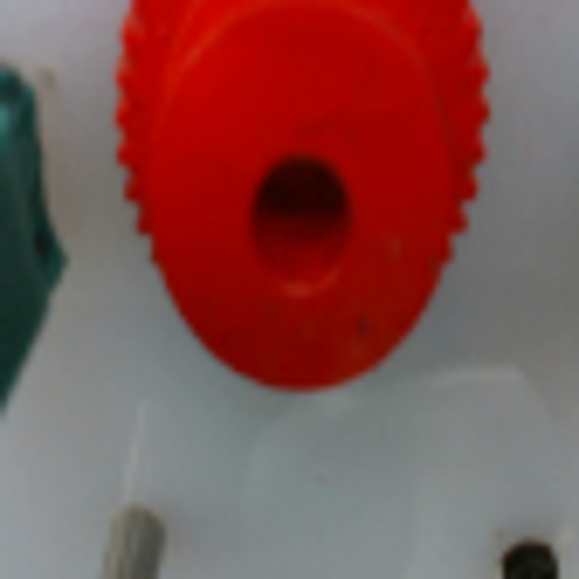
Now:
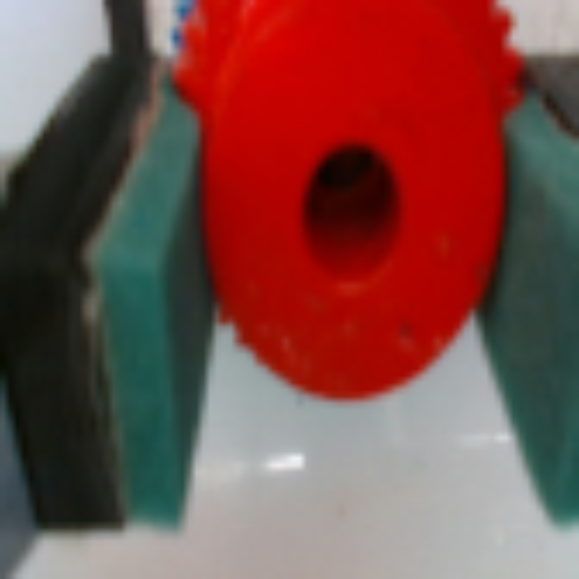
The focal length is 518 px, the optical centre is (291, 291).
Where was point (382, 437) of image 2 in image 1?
out of view
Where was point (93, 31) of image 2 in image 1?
out of view
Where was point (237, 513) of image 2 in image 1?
out of view
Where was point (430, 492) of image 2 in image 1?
out of view
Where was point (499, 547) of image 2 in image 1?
out of view
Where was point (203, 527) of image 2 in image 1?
out of view
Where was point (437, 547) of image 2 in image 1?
out of view
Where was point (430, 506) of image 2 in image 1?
out of view
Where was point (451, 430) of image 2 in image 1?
out of view
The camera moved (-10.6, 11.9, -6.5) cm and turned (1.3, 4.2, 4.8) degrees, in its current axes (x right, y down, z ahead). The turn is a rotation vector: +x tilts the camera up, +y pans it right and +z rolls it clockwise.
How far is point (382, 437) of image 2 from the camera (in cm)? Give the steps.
Match in image 1: out of view, so can't triangulate
Depth by eye ≈ 39.4 cm
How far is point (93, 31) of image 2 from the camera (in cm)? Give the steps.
Match in image 1: out of view, so can't triangulate
Depth by eye ≈ 34.5 cm
